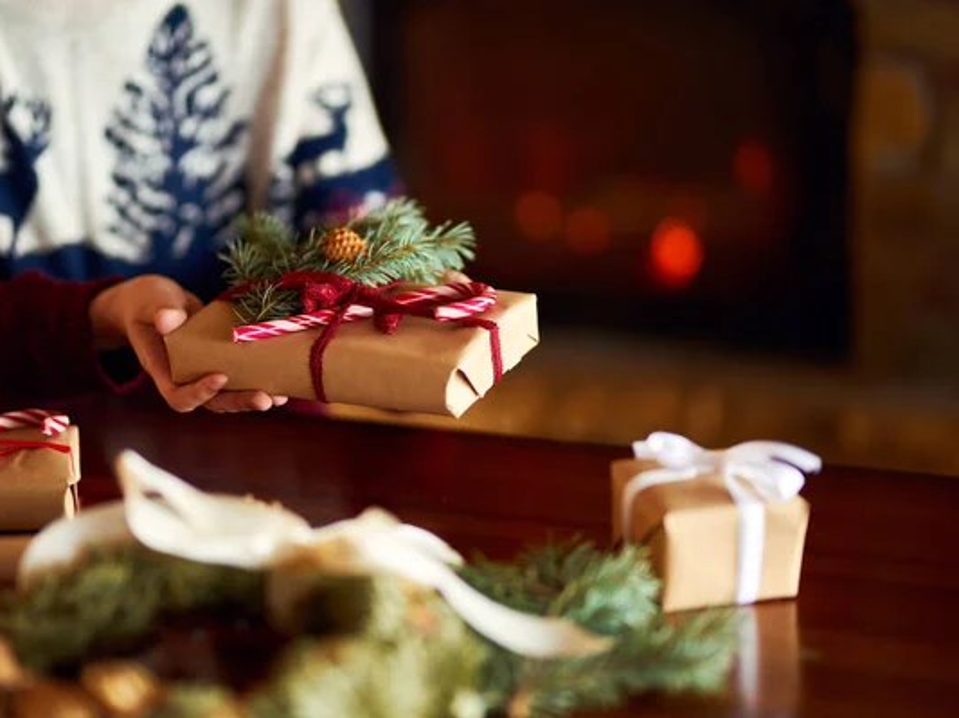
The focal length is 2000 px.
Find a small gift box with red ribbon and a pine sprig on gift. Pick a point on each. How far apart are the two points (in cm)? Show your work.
Small gift box with red ribbon: at (357, 317), depth ≈ 117.7 cm
Pine sprig on gift: at (369, 267), depth ≈ 118.7 cm
Difference in the image plane ≈ 3.1 cm
Depth difference = 118.7 − 117.7 = 1.0 cm
Distance = √(difference in the image plane² + depth difference²) = √(3.1² + 1.0²) = 3.3 cm
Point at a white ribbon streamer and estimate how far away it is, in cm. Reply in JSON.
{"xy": [285, 542], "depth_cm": 98.1}
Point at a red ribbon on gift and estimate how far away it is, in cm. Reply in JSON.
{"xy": [380, 306], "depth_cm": 116.5}
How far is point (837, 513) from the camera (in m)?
1.19
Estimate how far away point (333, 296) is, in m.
1.16
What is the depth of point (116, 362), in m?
1.46
